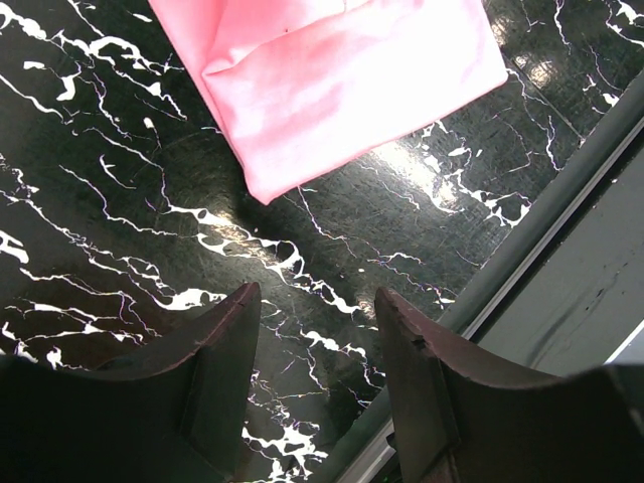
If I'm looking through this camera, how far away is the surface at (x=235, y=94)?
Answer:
Somewhere near 24.0 centimeters.
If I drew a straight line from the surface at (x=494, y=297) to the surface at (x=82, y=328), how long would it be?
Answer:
About 31.7 centimeters.
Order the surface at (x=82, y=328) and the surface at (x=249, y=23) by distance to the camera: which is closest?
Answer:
Closer: the surface at (x=249, y=23)
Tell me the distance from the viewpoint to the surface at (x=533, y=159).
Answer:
I'd estimate 29.2 centimeters.
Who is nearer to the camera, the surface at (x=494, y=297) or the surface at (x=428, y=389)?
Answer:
The surface at (x=428, y=389) is closest.
